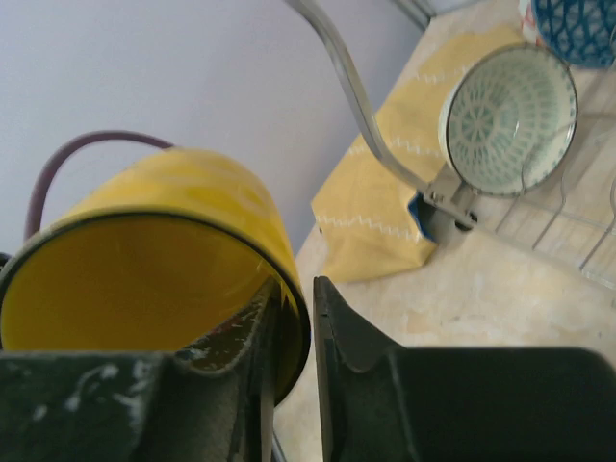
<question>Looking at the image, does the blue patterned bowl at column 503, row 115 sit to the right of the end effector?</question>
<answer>Yes</answer>
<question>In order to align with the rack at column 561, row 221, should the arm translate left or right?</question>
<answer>right</answer>
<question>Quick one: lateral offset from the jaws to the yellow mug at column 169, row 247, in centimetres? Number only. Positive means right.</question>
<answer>-5.7</answer>
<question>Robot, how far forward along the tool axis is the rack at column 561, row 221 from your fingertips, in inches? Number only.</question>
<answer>5.3</answer>
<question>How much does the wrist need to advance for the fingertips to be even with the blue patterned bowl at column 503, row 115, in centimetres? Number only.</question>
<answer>20.4</answer>
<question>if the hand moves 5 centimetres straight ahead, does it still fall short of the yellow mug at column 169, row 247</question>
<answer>No</answer>
